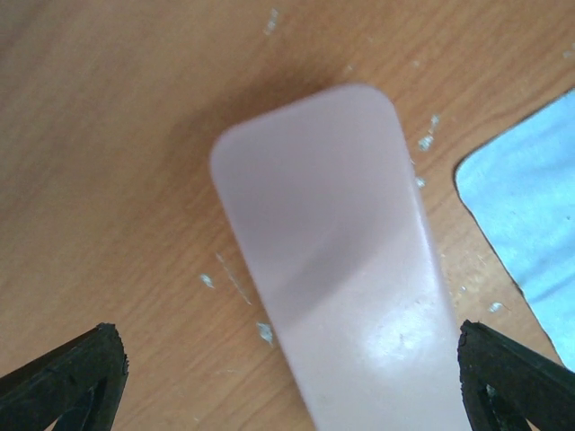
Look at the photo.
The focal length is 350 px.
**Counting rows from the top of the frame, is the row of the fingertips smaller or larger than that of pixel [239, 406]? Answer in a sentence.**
The row number is smaller for the fingertips.

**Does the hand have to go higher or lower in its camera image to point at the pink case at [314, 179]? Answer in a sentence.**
The gripper should go up.

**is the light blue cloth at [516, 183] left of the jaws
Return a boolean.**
False

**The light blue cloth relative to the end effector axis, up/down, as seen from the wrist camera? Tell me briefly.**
About 2.2 cm up.

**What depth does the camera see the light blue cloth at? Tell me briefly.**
Roughly 14.9 cm.

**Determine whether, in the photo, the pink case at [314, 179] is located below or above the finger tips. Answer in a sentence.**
In the photo, the pink case at [314, 179] is above the finger tips.

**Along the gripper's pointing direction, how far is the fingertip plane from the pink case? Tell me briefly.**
4.6 cm more.

